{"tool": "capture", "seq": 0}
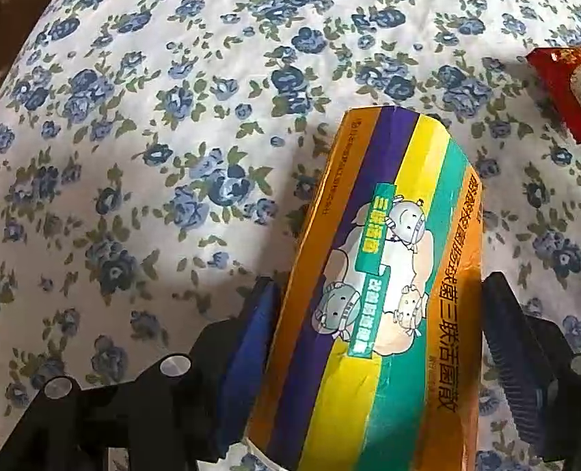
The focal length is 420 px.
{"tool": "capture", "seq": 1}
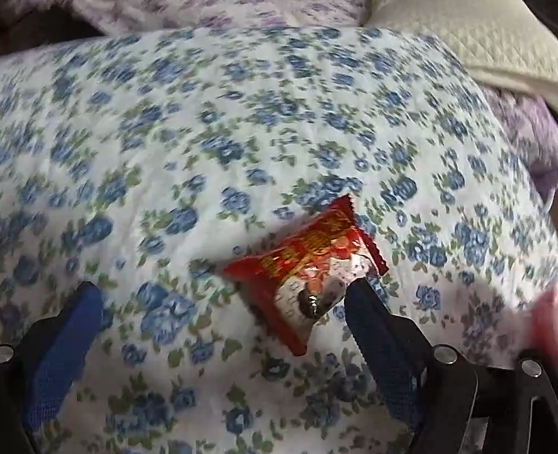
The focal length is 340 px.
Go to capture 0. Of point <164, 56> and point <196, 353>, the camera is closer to point <196, 353>.
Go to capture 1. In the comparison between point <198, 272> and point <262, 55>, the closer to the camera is point <198, 272>.
